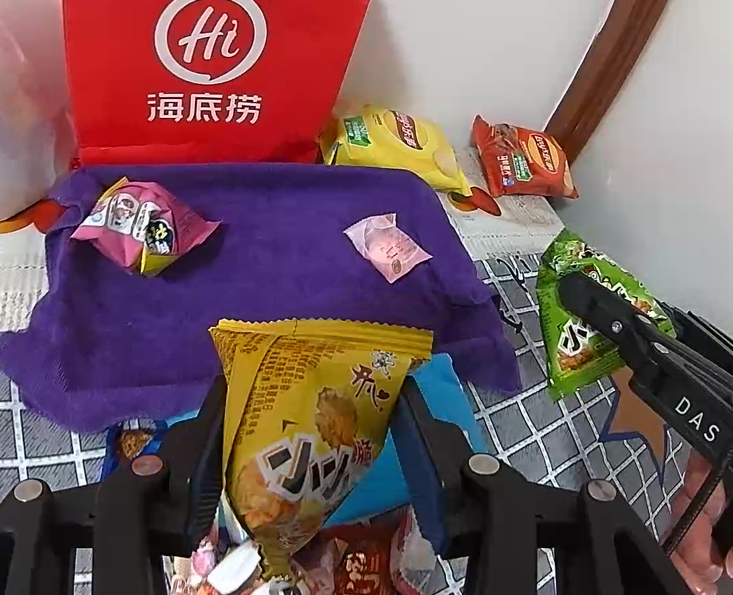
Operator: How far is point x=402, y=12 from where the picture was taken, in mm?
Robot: 389
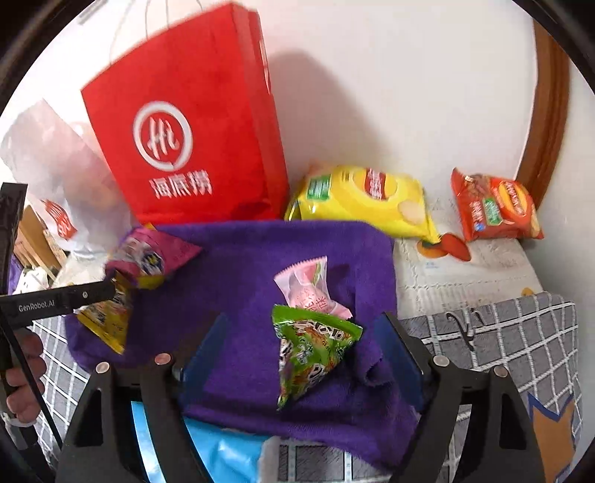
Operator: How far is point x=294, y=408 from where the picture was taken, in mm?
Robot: 147
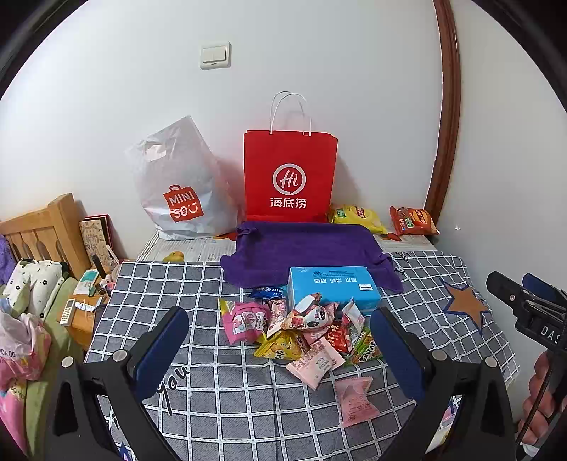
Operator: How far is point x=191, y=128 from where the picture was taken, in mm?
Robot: 404
